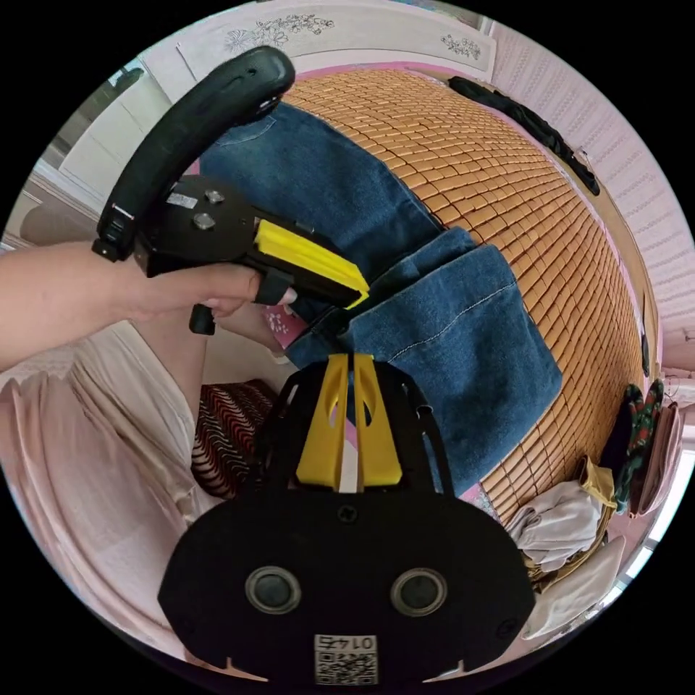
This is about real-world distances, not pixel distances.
Prompt: What is the direct line distance between pixel <318, 512> and pixel <405, 507>?
Response: 23mm

Prompt: ok so pixel <284, 529> and pixel <367, 468>, which one is further away from the camera in this shot
Response: pixel <367, 468>

Prompt: Find the depth of pixel <405, 507>.
Response: 45mm

Prompt: Compute the norm of the vector from pixel <437, 520> to pixel <381, 512>.
Response: 15mm

